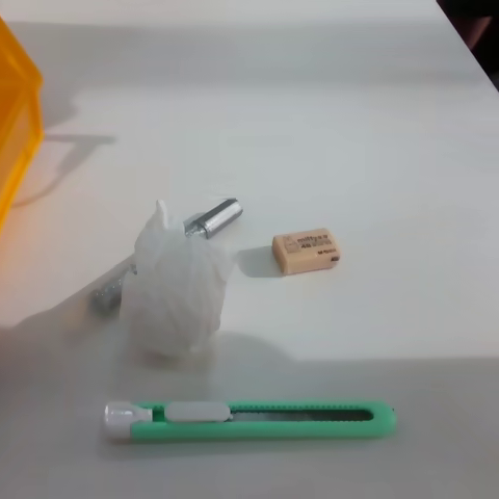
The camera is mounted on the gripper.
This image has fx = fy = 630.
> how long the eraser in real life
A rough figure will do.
Around 34mm
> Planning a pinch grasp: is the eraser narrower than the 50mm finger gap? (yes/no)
Yes
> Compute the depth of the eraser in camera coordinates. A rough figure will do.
Around 347mm
